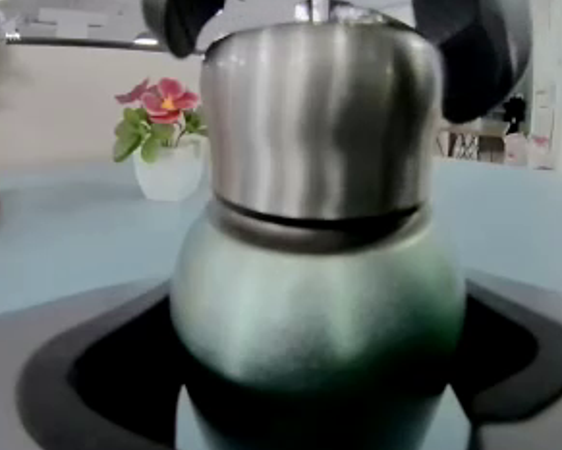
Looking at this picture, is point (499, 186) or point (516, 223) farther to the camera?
point (499, 186)

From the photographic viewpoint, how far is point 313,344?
7.3 centimetres

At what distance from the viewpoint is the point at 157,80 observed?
61.0 centimetres

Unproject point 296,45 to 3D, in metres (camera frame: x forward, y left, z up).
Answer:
(0.052, -0.003, 0.037)

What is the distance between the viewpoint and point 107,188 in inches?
15.43

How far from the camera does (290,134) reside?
0.061 meters

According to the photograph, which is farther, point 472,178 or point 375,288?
point 472,178

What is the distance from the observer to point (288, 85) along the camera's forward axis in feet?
0.183

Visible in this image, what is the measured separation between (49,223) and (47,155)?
358 mm

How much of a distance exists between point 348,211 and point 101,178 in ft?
1.585

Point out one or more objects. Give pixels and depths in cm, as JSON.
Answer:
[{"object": "steel lid", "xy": [319, 120], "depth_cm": 5.8}, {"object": "travel cup", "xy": [315, 294], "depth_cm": 7.2}]

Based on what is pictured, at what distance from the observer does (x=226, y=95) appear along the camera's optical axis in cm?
6.4

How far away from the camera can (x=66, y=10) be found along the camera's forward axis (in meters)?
3.709

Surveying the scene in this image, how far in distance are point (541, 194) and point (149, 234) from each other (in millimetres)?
515

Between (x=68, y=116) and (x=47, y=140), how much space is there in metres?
0.065

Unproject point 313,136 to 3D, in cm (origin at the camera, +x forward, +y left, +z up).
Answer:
(6.0, -0.7, 1.9)

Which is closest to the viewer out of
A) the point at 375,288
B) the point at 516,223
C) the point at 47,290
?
the point at 375,288

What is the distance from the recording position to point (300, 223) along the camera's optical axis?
7.2 centimetres
